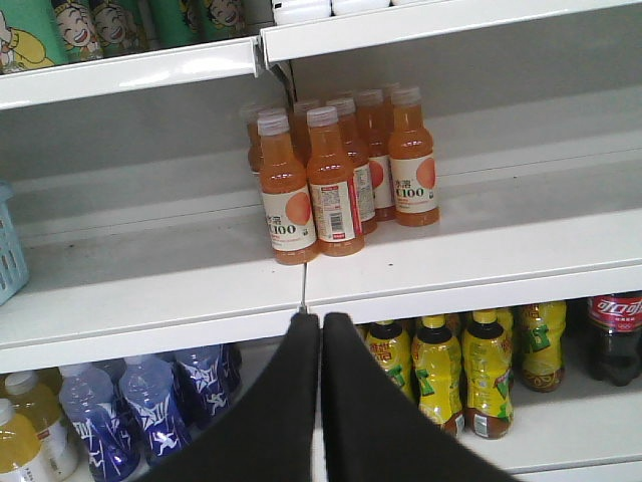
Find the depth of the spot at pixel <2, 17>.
48.2 centimeters.

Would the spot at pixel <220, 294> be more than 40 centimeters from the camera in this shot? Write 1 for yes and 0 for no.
1

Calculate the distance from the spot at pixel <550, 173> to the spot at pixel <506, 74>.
18.5 centimeters.

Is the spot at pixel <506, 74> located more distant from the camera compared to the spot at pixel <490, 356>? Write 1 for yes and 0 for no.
1

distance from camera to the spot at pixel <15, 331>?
61.8 centimeters.

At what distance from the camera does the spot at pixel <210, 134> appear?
85.0 centimeters.

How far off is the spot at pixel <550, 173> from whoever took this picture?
85.4 centimeters.

